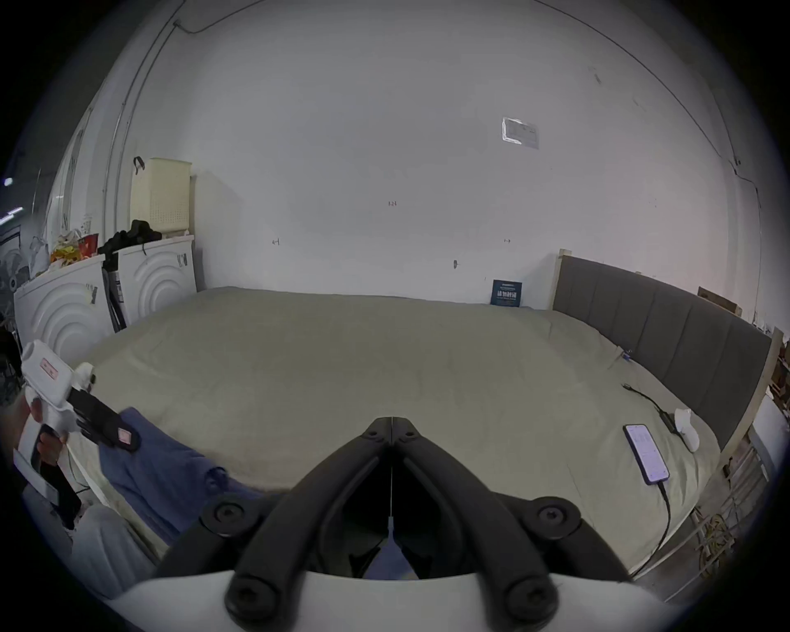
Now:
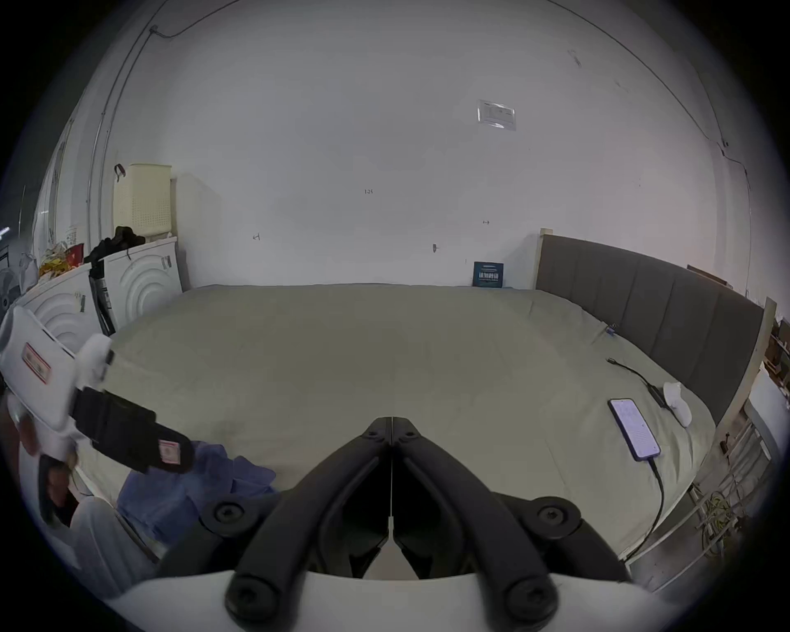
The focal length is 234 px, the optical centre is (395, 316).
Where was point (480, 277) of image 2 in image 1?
[499, 295]
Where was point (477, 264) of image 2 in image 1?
[496, 282]
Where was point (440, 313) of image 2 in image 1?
[462, 332]
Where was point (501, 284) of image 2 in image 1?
[519, 303]
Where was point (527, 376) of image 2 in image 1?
[548, 400]
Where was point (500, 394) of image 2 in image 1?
[523, 417]
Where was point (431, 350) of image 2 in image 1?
[455, 370]
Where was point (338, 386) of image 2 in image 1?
[365, 404]
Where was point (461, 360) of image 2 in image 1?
[485, 382]
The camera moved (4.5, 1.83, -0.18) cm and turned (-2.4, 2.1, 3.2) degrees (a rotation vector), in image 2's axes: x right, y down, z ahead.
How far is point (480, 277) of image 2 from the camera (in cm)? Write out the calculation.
Match in image 1: (499, 295)
Lens distortion: small
Corrected for the turn = (499, 295) rotated by (2.4, -2.1, -3.2) degrees = (488, 280)
Parallax in x = 488 − 480 = 8 px, too small to triangulate
Estimated depth ≈ 121.5 cm
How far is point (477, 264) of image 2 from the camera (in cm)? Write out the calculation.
Match in image 1: (496, 282)
Lens distortion: small
Corrected for the turn = (496, 282) rotated by (2.4, -2.1, -3.2) degrees = (484, 267)
Parallax in x = 484 − 477 = 7 px, too small to triangulate
Estimated depth ≈ 119.2 cm
